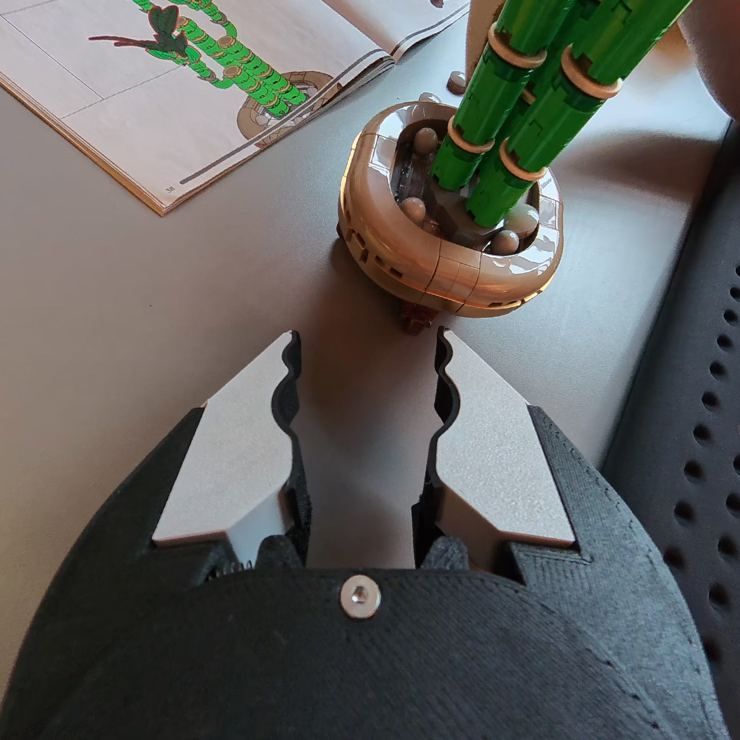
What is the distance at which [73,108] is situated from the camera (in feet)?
0.538

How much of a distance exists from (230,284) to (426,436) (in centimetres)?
11.6

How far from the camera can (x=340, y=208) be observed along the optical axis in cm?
13.9

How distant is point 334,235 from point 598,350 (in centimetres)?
16.4

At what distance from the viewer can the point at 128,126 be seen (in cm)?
16.8

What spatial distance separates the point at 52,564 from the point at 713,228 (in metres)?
0.396

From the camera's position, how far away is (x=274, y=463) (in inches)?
3.00

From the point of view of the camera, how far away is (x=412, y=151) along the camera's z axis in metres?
0.143

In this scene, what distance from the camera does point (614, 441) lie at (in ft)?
0.573

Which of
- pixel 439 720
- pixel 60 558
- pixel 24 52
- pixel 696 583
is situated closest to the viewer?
pixel 439 720

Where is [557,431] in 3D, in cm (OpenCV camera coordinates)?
(4.6, 1.5, 8.4)

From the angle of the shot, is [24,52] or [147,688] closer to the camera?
[147,688]

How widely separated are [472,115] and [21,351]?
0.185 meters

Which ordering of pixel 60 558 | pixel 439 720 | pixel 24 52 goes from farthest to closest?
1. pixel 24 52
2. pixel 60 558
3. pixel 439 720

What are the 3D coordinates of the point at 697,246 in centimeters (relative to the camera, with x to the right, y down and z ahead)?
(22.3, -8.5, 22.7)

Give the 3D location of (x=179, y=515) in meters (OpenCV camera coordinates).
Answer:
(-0.037, 0.028, 0.066)

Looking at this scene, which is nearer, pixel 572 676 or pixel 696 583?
pixel 572 676

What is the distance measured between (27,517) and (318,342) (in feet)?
0.393

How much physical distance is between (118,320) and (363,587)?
0.147 m

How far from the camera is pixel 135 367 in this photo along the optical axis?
13.7cm

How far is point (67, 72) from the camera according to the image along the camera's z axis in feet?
0.553

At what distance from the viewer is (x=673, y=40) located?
340 millimetres

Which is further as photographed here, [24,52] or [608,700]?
[24,52]
